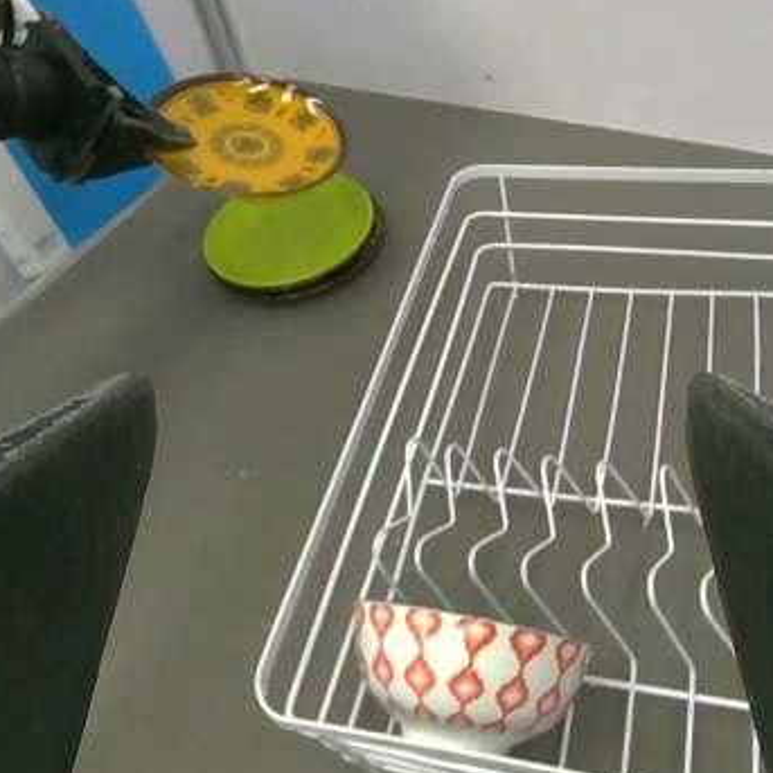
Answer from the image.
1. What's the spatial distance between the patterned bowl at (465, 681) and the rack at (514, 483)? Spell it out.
twenty-one centimetres
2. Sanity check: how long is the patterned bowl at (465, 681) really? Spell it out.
ten centimetres
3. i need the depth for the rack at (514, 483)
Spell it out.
fifty-eight centimetres
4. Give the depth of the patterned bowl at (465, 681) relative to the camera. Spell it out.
thirty-seven centimetres
